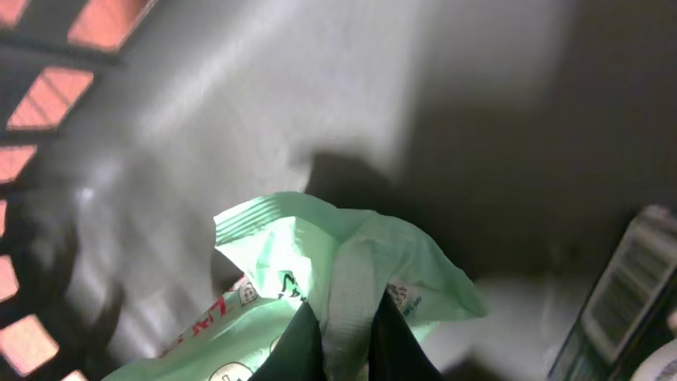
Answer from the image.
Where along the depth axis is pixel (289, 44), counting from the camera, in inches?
3.9
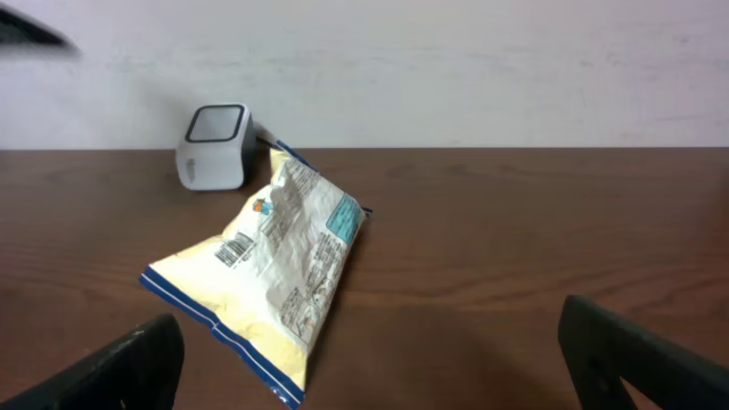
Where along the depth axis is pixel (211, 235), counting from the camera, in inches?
16.5
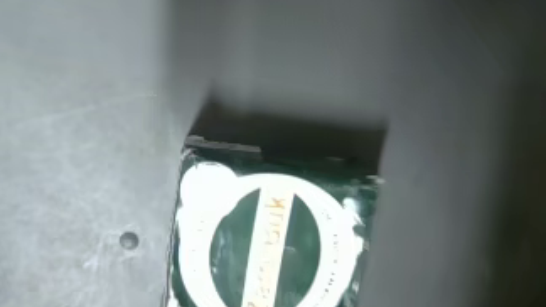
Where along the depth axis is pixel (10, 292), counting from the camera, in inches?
7.5
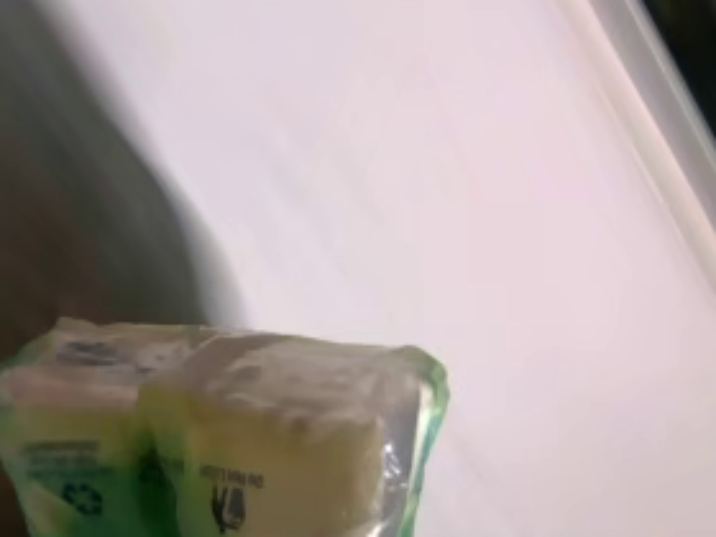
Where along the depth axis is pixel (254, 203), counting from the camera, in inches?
24.6
